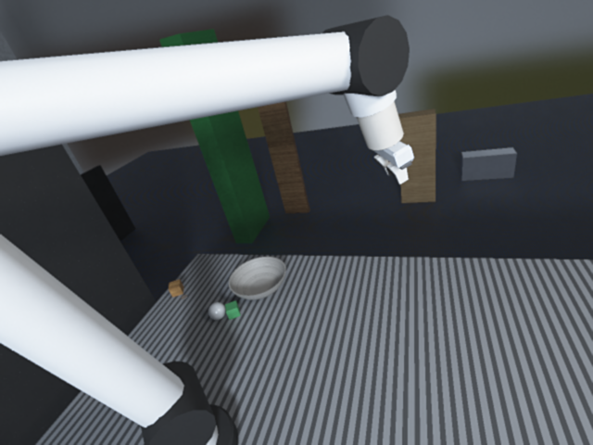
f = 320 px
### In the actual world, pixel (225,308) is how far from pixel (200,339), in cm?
9.1 centimeters

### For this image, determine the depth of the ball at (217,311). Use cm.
79.3 centimeters

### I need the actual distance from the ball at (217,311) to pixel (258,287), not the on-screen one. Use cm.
13.4 centimeters

